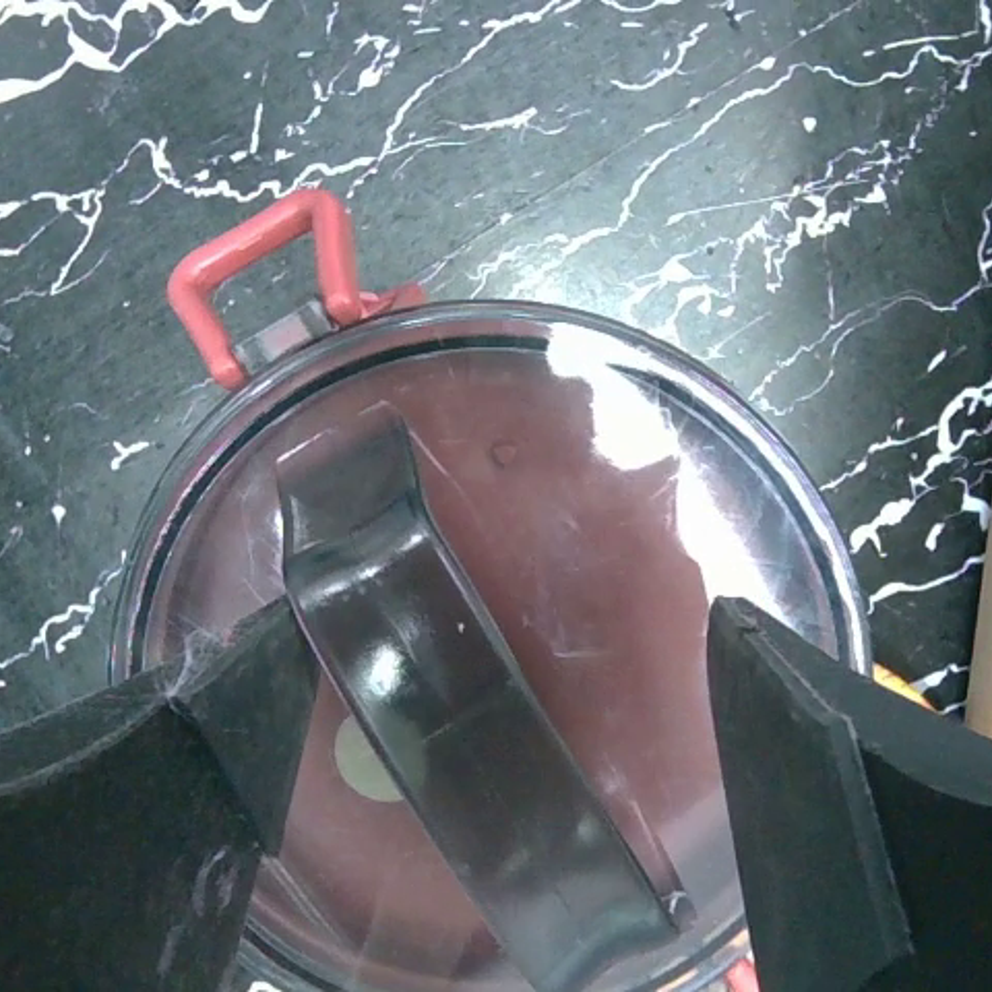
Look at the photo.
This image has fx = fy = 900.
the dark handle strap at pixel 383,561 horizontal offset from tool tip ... Left 17 millimetres.
